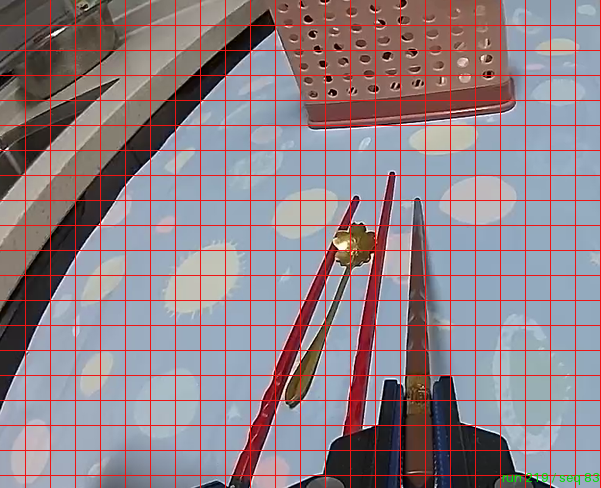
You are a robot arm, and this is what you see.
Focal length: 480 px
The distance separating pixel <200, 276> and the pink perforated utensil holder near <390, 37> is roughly 225 mm.
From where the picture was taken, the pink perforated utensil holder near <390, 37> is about 340 mm away.
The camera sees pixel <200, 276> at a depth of 338 mm.
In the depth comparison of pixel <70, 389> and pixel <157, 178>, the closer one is pixel <70, 389>.
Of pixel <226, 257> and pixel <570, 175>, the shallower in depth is pixel <570, 175>.
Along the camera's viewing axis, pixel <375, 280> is 273 mm out.
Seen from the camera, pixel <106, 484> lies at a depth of 242 mm.
